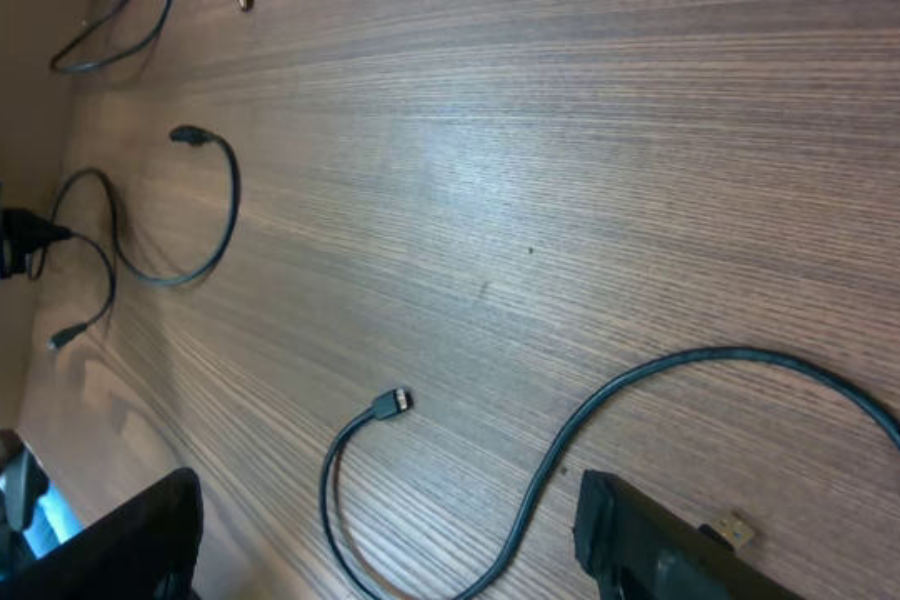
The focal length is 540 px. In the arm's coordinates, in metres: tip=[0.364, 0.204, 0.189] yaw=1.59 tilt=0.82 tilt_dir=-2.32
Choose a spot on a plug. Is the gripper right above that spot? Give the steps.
Plug: at (392, 402)
Where the gripper would land: (659, 410)
Gap right in the picture ~ -0.155 m
Gap up in the picture ~ -0.005 m
Picture right, in the arm's axes = (cos(yaw), sin(yaw)) = (cos(1.59), sin(1.59)) = (-0.019, 1.000)
Picture up, in the arm's axes = (-sin(yaw), cos(yaw)) = (-1.000, -0.019)
Move = gap right * picture right + gap up * picture up = -0.155 * (-0.019, 1.000) + (-0.005) * (-1.000, -0.019) = (0.008, -0.155) m
Target = tip + move = (0.364, 0.204) + (0.008, -0.155) = (0.372, 0.049) m
Distance to move = sqrt(0.008**2 + (-0.155)**2) = 0.155 m
Lined up (within 0.02 m)? 0.155 >= 0.02, so no
